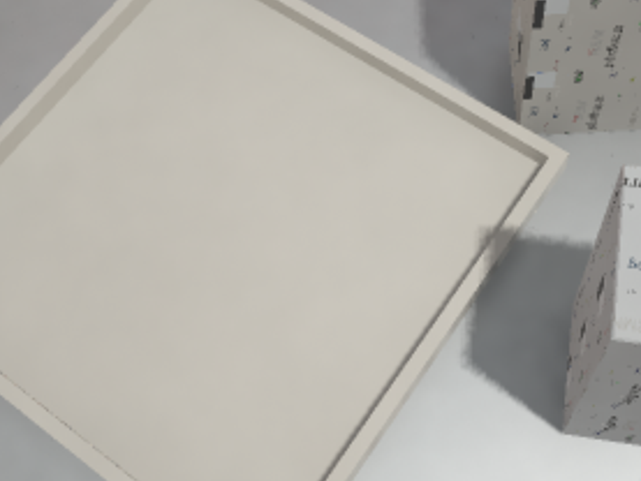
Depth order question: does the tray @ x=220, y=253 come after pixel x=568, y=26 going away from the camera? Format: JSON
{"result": true}
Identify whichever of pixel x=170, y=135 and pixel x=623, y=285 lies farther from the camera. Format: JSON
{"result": "pixel x=170, y=135"}
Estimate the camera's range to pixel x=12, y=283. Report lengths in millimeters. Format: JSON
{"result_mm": 545}
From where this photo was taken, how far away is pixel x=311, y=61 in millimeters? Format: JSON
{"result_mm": 572}
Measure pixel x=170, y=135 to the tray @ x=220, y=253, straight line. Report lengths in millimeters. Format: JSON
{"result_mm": 76}
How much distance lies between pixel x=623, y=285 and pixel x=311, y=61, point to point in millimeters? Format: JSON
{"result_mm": 280}
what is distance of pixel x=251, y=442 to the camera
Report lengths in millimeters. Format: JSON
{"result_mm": 502}
